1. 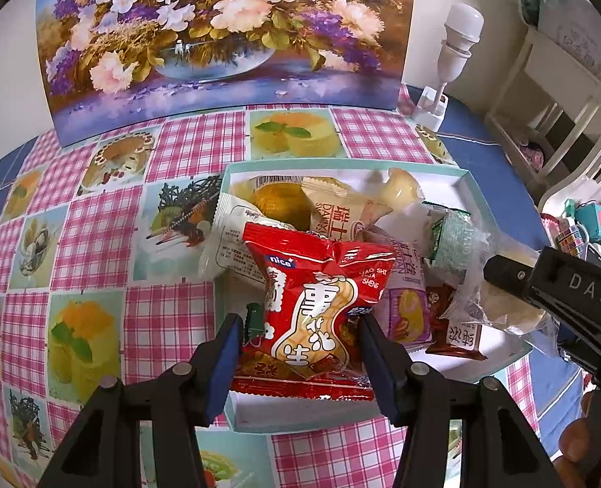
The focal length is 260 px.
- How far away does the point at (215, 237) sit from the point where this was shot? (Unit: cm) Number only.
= 18.5
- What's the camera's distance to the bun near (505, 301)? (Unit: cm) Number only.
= 11.8
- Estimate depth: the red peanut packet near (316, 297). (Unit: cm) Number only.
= 9.7
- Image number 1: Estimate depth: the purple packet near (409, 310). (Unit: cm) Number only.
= 17.3
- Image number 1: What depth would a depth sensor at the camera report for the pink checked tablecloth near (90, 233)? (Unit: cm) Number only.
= 22.4
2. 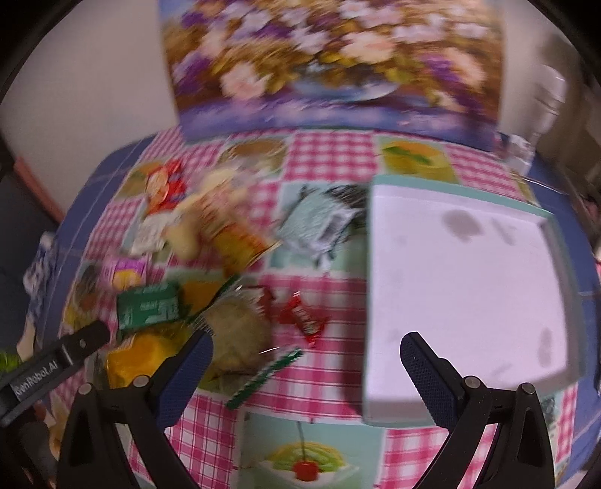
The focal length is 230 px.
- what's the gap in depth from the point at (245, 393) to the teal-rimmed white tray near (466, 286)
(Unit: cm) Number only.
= 4.7
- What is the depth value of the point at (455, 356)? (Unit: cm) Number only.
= 15.8
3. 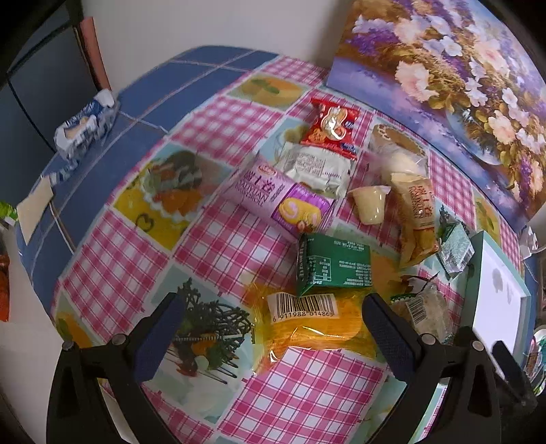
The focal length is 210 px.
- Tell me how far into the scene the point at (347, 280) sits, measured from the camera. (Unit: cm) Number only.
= 16.3
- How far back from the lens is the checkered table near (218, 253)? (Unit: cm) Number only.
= 19.7
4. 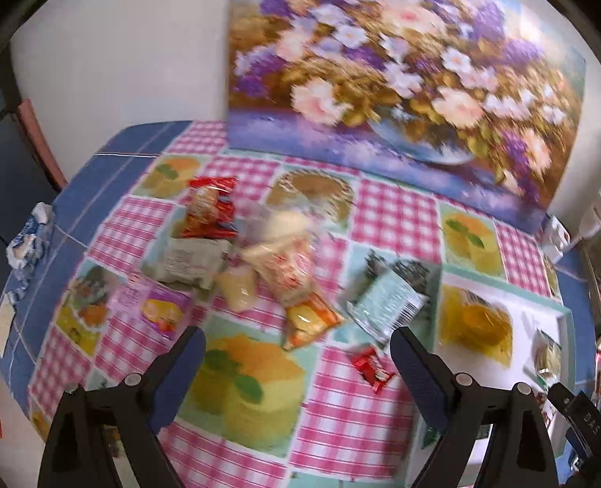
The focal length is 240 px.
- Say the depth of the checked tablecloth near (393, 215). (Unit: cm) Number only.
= 31.2
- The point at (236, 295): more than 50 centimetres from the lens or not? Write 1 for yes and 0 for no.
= 0
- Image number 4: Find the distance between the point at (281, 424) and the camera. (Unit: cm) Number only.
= 17.2
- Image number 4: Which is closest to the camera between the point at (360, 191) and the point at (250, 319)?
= point at (250, 319)
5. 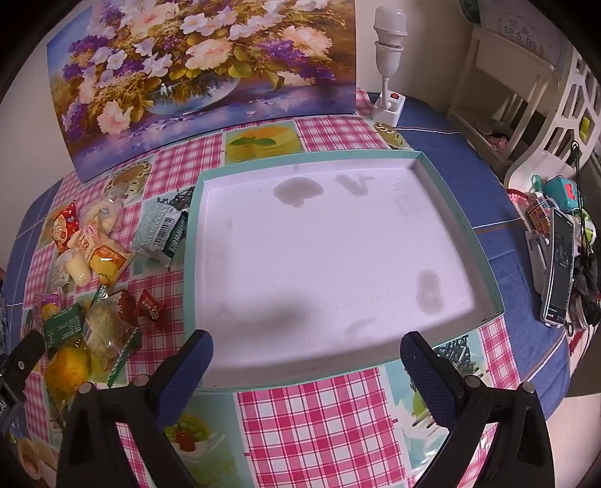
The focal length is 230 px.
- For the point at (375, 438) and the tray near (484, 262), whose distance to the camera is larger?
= tray near (484, 262)
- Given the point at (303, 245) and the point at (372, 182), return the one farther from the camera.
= point at (372, 182)
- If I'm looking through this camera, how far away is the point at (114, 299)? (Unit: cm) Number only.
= 17.6
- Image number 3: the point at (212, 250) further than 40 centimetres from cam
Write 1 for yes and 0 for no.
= 0
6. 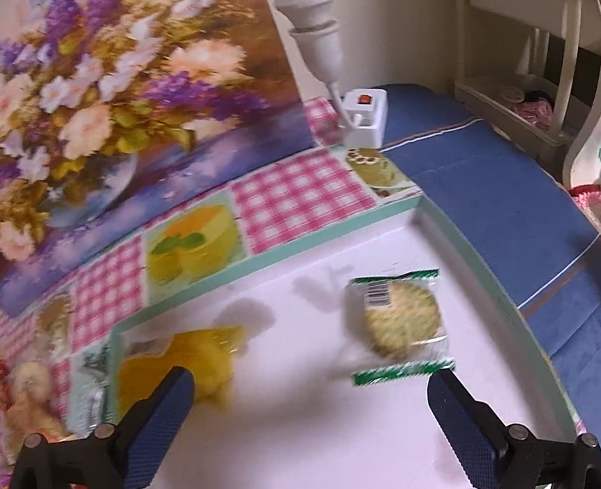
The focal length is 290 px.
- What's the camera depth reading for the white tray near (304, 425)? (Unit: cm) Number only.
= 16.3
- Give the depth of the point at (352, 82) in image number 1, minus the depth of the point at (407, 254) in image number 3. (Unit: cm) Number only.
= 13.5
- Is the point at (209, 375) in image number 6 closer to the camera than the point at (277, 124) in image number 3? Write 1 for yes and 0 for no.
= 1
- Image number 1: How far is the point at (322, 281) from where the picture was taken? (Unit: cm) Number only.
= 9.7
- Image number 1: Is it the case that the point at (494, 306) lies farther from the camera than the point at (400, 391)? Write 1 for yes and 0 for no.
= 1
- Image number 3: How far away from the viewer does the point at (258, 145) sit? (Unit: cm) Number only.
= 25.2
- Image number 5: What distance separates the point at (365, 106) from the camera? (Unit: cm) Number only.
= 37.3
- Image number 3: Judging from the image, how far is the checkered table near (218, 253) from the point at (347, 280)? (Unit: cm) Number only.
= 12.0
